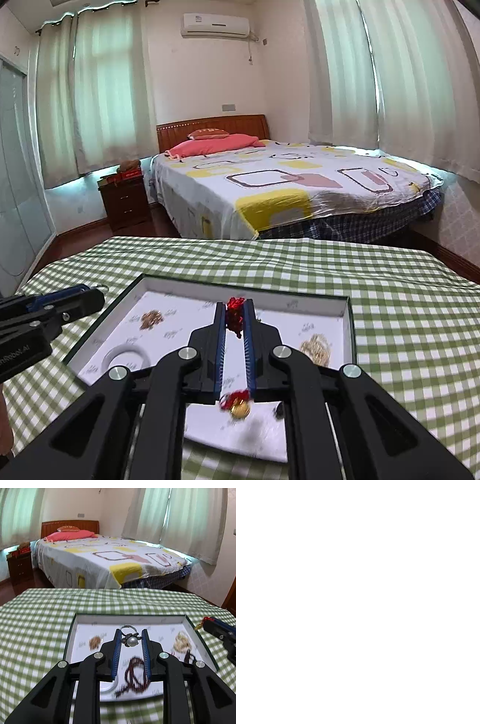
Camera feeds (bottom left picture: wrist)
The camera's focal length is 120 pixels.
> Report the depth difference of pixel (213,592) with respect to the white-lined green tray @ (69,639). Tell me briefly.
Just about 104.6 centimeters.
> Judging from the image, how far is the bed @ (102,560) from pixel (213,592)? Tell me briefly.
Looks like 159.1 centimeters.
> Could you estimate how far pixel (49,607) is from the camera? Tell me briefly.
Roughly 35.1 centimeters from the viewpoint.
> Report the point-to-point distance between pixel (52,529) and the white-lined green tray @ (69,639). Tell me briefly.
235.8 centimeters or so.
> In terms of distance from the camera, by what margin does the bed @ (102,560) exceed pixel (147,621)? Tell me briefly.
26.7 centimeters farther.
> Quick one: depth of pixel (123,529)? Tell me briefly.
Estimated at 188.1 centimeters.
